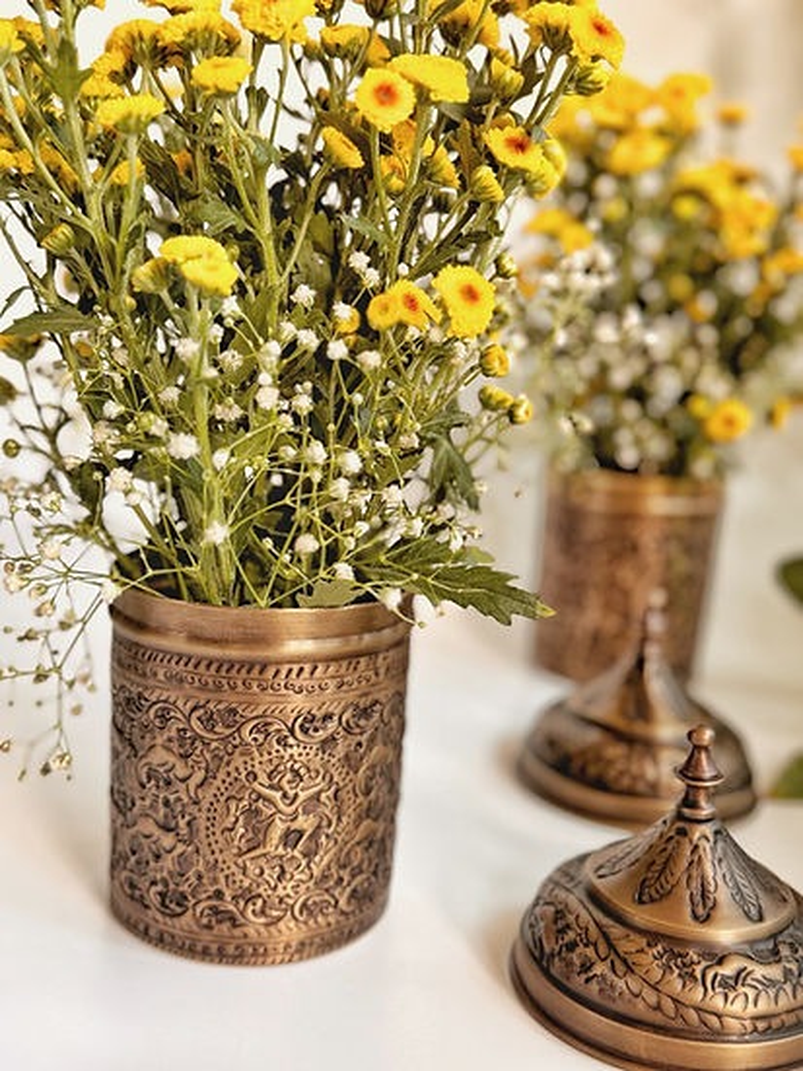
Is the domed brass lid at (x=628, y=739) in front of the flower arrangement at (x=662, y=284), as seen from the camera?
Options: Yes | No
Yes
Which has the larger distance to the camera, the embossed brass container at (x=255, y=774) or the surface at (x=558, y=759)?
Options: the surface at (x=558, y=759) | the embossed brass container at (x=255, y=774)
the surface at (x=558, y=759)
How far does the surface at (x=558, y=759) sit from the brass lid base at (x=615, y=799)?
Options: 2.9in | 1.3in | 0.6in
1.3in
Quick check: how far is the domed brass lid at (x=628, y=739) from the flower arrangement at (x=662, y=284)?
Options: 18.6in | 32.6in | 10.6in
10.6in
